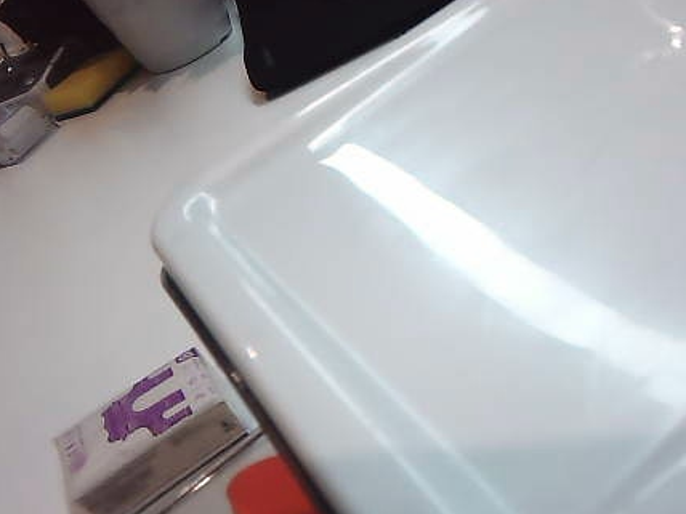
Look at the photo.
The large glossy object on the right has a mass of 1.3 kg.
<question>how much further back is the point at <353, 95> compared to the point at <677, 321>
In meters, please. Reply in plain English.</question>
<answer>0.085 m more distance.</answer>
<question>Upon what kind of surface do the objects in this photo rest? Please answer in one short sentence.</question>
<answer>The objects rest on a plain white surface.</answer>
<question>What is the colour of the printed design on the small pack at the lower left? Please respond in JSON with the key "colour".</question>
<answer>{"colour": "purple"}</answer>
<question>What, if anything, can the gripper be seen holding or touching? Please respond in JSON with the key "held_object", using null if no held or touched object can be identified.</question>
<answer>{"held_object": null}</answer>
<question>Depth check: which is nearer the camera, the purple-printed pack at pixel <146, 436> or the point at <654, 240>? Reply in plain English.</question>
<answer>The point at <654, 240>, it seems.</answer>
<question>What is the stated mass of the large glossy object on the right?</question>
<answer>1.3 kg</answer>
